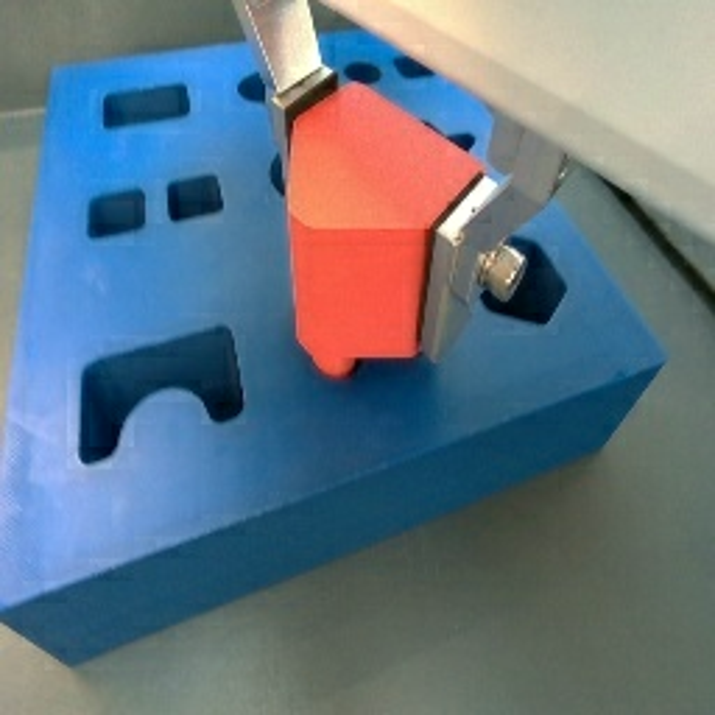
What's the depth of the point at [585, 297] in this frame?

About 17.7 centimetres from the camera.

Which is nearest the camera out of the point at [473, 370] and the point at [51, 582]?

It looks like the point at [51, 582] is nearer.

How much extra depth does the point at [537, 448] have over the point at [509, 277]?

By about 6.1 centimetres.

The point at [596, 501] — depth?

Somewhere near 18.9 centimetres.

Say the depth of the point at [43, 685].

The camera is 14.5 centimetres from the point at [43, 685].

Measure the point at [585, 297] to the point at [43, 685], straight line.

They're about 22.5 centimetres apart.

